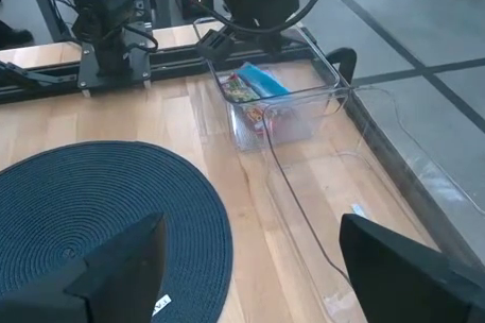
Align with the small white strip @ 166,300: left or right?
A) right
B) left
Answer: B
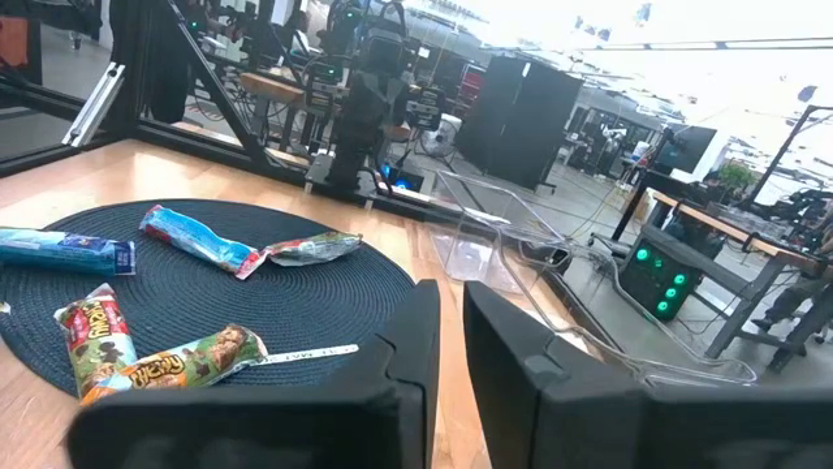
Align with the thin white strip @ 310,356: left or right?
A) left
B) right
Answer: A
